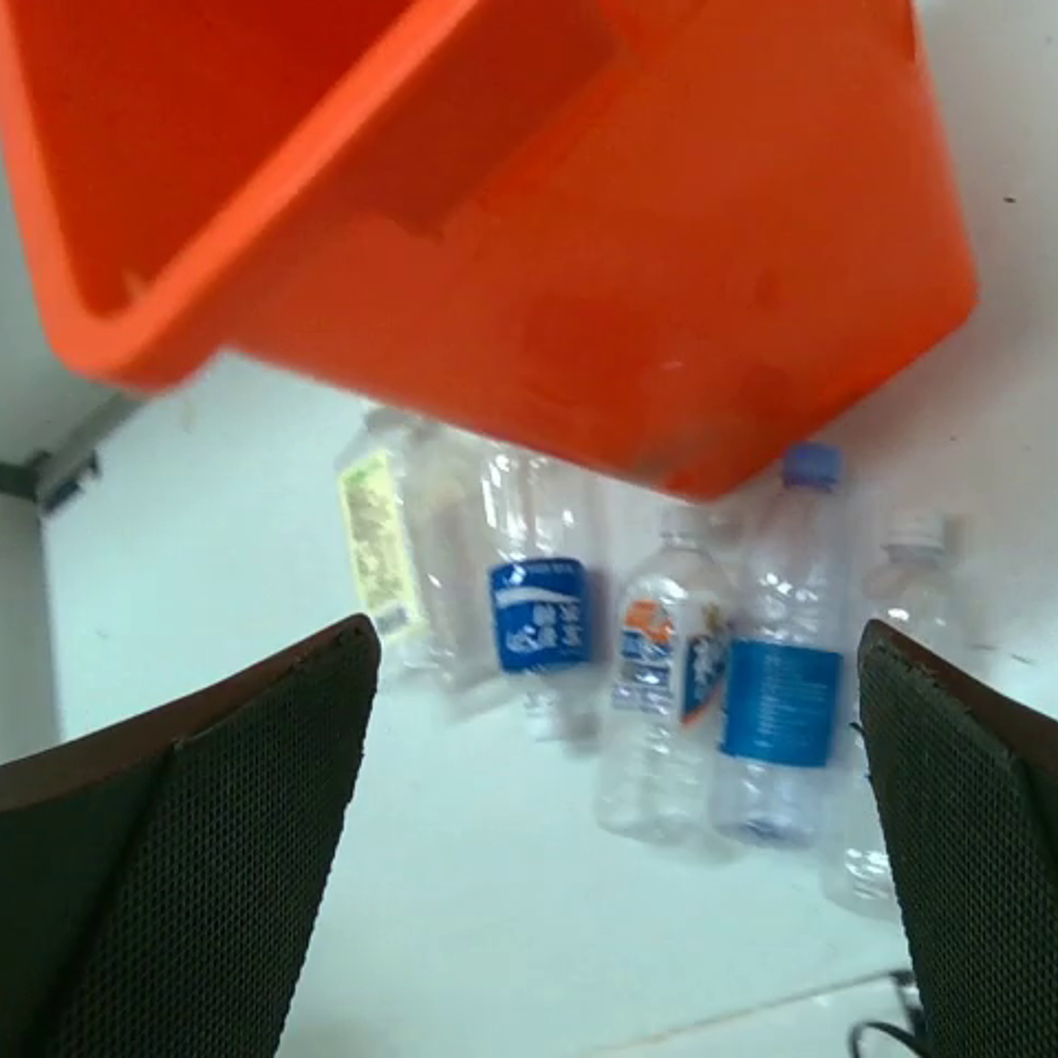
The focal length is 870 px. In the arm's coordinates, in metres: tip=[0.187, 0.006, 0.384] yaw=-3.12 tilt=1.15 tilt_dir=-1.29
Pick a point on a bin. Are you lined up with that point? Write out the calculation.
Bin: at (622, 236)
Where the gripper would land if lowered straight down: (982, 690)
Error right in the picture ≈ -0.068 m
Error up in the picture ≈ 0.151 m
Picture right, in the arm's axes = (cos(yaw), sin(yaw)) = (cos(-3.12), sin(-3.12)) = (-1.000, -0.022)
Picture up, in the arm's axes = (-sin(yaw), cos(yaw)) = (0.022, -1.000)
Move = error right × picture right + error up × picture up = -0.068 × (-1.000, -0.022) + 0.151 × (0.022, -1.000) = (0.071, -0.150) m
Goal = tip + move = (0.187, 0.006) + (0.071, -0.150) = (0.258, -0.144) m
Distance to move = √(0.071² + (-0.150)²) = 0.166 m
Lined up (within 0.02 m)? 0.166 ≥ 0.02, so no
